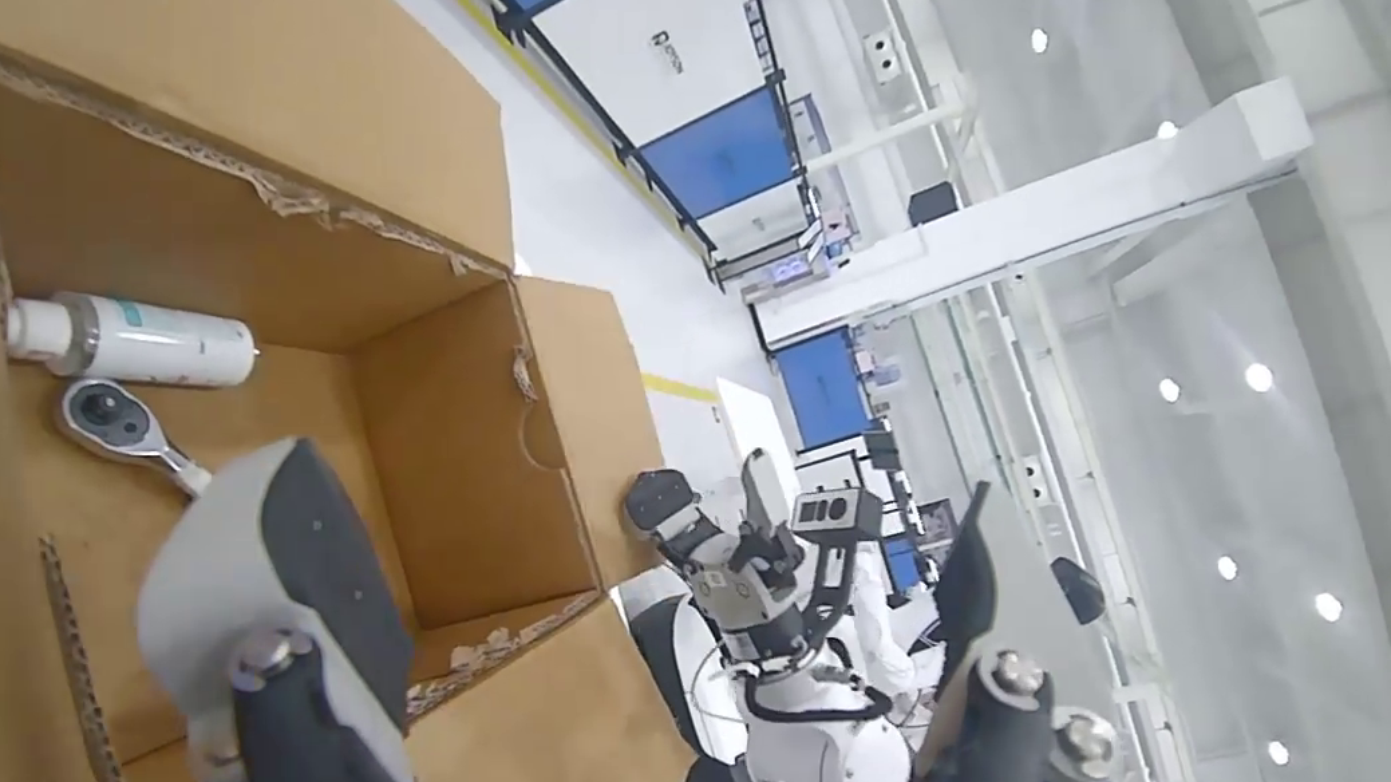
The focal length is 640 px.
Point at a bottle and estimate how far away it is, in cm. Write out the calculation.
Location: (134, 340)
Opposite edges: (128, 381), (135, 301)
Apparent size = √((135 − 128)² + (381 − 301)²) = 80 px
Real size ≈ 3.9 cm
Distance from the camera = focal length × real size / apparent size = 640 × 3.9 / 80 = 31.2 cm
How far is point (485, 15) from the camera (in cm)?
267.1
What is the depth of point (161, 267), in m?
0.29
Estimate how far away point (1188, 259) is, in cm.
511.0
